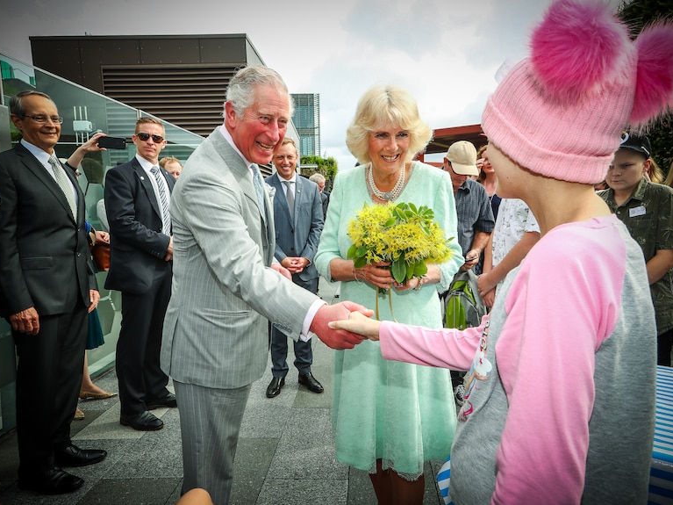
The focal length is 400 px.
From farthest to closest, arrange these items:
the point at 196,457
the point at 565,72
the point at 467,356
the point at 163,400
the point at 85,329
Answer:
the point at 163,400, the point at 85,329, the point at 196,457, the point at 467,356, the point at 565,72

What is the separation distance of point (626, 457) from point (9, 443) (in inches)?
181

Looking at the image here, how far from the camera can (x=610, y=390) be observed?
95cm

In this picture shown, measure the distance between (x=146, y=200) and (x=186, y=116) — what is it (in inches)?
593

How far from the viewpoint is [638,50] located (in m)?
1.03

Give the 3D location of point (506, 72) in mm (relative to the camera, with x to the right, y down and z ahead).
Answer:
(488, -516, 1142)

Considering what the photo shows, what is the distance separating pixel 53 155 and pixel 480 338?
133 inches

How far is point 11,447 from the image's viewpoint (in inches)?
137

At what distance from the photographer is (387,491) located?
232 cm

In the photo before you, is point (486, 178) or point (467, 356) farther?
point (486, 178)

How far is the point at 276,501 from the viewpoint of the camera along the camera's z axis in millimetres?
2698

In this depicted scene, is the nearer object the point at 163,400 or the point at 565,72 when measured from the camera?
the point at 565,72

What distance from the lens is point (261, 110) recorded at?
1917 mm

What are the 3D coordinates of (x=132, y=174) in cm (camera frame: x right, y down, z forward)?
(-201, -77, 393)

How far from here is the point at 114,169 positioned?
3.87 metres

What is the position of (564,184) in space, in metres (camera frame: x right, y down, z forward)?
(0.61, -0.18, 1.06)

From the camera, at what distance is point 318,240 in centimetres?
499

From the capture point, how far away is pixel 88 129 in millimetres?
4914

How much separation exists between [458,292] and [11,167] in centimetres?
363

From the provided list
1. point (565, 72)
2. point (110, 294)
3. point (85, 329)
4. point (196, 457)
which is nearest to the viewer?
point (565, 72)

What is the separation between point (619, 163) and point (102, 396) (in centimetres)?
551

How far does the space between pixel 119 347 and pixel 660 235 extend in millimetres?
4810

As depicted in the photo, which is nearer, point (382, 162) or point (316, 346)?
point (382, 162)
